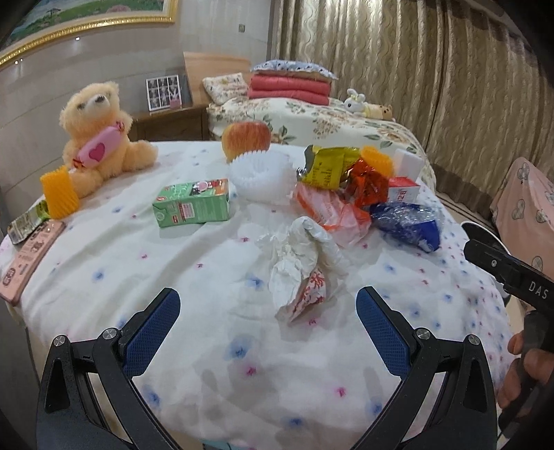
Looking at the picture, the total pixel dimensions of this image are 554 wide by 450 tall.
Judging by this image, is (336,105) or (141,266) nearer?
(141,266)

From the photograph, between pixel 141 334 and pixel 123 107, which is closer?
pixel 141 334

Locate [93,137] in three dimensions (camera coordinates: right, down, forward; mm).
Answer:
(-300, -156, 253)

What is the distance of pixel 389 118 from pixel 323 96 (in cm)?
49.2

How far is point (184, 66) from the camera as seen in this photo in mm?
1238

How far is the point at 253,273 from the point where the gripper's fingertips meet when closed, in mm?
56

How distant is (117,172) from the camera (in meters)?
0.331

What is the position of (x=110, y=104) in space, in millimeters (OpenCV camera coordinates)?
(-284, -224, 262)

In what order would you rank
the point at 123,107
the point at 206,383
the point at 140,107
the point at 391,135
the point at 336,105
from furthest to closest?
the point at 336,105 → the point at 140,107 → the point at 123,107 → the point at 391,135 → the point at 206,383

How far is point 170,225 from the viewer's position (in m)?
0.227

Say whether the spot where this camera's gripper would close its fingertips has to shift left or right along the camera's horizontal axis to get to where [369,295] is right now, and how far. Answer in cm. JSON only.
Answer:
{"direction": "right", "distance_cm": 5.1}

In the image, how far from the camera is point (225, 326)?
143 millimetres

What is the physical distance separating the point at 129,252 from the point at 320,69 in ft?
5.015

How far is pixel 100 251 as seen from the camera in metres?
0.184

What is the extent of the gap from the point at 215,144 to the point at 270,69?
3.713ft

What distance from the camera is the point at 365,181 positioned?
0.210m

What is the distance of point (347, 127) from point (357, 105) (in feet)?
1.353

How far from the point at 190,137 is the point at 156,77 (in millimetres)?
608

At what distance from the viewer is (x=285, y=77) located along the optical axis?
1.196 metres

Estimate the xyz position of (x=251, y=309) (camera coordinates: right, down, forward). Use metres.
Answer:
(-0.012, 0.063, 0.156)

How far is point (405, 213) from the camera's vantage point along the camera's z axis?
8.30 inches

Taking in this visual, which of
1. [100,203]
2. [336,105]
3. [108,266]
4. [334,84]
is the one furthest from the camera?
[334,84]

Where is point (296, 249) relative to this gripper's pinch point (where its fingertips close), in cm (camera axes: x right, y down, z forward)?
(2.1, -1.9, 1.7)

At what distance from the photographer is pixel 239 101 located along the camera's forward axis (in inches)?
50.34

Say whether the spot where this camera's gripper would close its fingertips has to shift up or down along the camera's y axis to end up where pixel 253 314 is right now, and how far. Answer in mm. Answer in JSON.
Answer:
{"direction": "down", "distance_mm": 31}

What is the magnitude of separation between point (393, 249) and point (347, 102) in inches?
53.04
